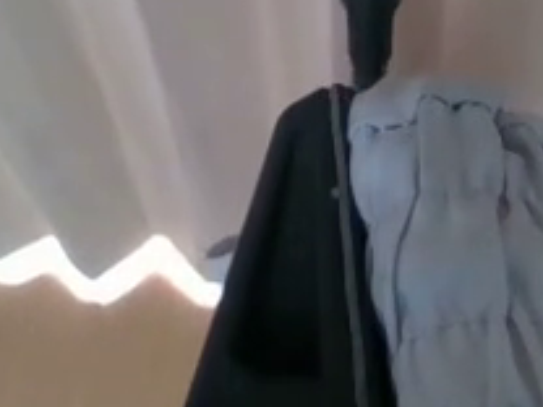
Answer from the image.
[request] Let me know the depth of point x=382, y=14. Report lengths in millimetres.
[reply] 506mm
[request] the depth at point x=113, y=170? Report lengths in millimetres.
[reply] 1206mm
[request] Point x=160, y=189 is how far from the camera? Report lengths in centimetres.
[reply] 118.1cm
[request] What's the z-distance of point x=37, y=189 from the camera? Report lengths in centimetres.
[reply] 121.3cm
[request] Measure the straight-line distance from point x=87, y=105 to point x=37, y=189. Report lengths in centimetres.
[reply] 19.4cm
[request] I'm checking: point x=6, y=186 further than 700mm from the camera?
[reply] yes
